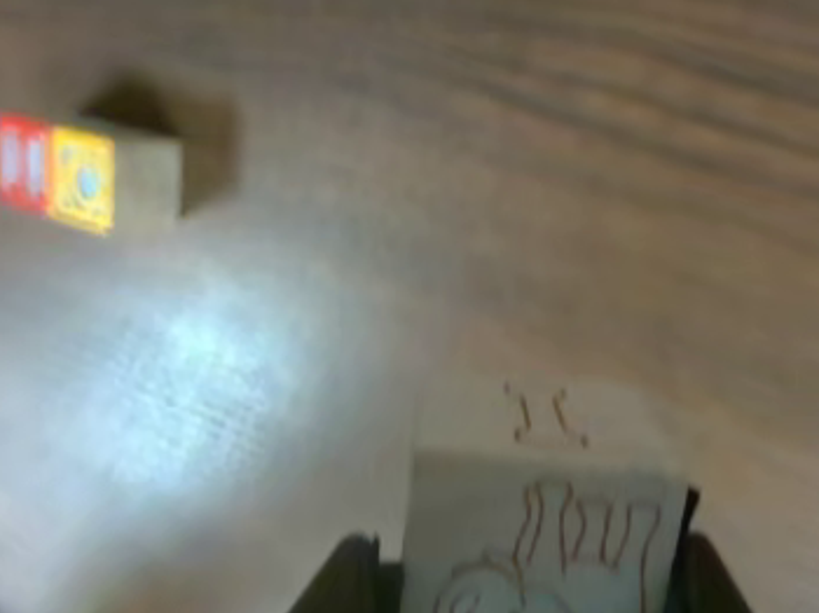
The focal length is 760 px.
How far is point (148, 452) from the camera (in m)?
0.310
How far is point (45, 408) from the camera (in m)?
0.335
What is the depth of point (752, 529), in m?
0.205
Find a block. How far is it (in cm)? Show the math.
Location: (548, 483)
Edge pixels: (408, 522), (674, 545)
Apparent span = sqrt((674 - 408)**2 + (545 - 522)**2) = 267 px
True span ~ 3.0 cm
Depth = focal length * true span / apparent span = 760 * 3.0 / 267 = 8.5 cm
